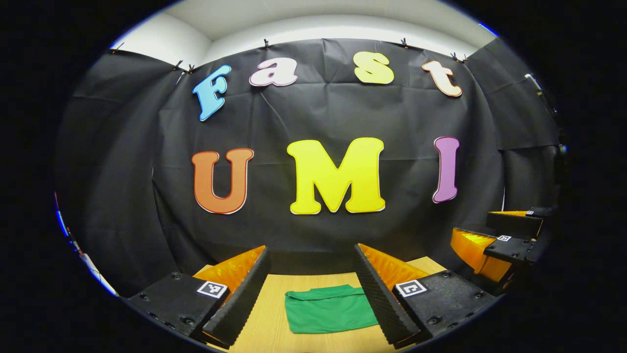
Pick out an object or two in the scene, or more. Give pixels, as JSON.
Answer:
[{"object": "wooden table", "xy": [267, 324]}, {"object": "green shirt", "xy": [328, 309]}]

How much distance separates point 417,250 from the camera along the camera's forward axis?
1.730ft

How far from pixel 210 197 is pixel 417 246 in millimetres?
909

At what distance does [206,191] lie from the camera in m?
0.507

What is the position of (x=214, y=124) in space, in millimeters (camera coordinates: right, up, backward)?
(-399, 246, -517)

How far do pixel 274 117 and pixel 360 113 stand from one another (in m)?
0.320

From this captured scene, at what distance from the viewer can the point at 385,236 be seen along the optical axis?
1.707 ft

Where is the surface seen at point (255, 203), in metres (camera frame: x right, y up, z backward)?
(-0.195, -0.099, -0.510)

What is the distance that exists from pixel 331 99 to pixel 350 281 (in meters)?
0.786

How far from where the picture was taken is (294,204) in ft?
1.667

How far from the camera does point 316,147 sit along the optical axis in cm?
51.2

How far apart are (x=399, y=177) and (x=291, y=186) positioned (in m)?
0.394

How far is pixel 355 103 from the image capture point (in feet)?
1.694

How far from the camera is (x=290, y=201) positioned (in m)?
0.513

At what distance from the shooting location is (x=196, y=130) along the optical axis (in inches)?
20.16
